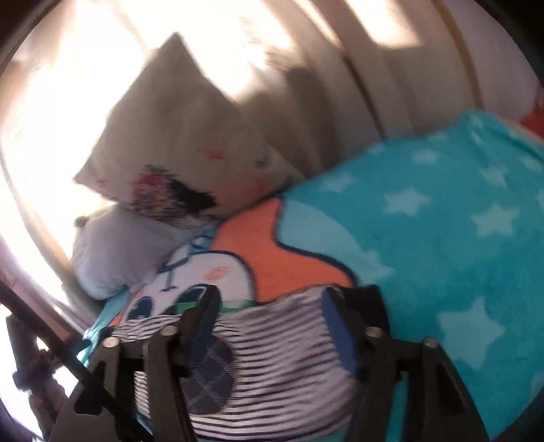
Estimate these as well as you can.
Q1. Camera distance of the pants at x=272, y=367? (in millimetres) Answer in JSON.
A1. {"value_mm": 129}

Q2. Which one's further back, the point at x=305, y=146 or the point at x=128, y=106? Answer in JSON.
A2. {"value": "point at x=305, y=146"}

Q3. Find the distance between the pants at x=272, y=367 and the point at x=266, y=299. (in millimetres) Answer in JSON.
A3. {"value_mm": 88}

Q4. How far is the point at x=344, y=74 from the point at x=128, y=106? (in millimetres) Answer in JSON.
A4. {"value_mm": 340}

